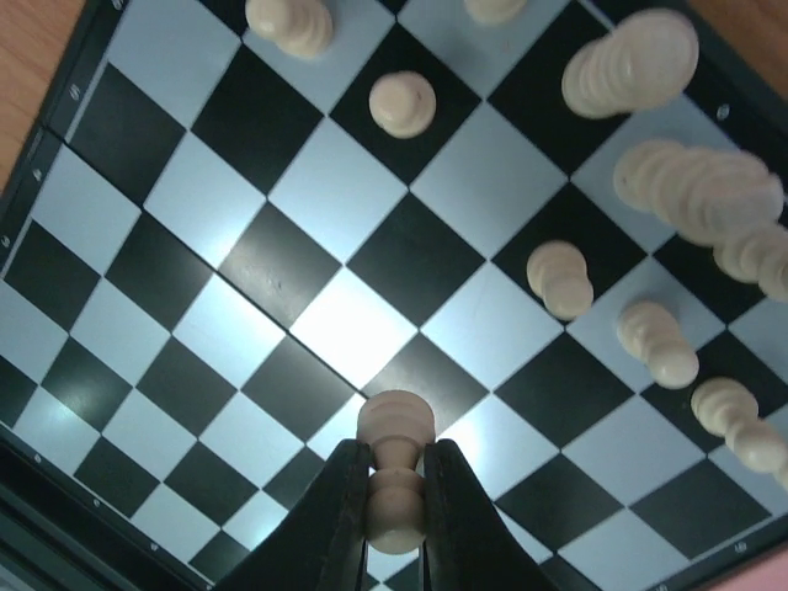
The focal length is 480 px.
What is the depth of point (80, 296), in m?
0.175
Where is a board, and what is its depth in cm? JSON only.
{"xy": [346, 331], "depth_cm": 15.9}
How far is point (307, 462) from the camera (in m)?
0.180
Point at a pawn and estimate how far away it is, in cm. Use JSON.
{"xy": [397, 434], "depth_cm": 8.9}
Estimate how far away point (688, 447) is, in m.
0.152
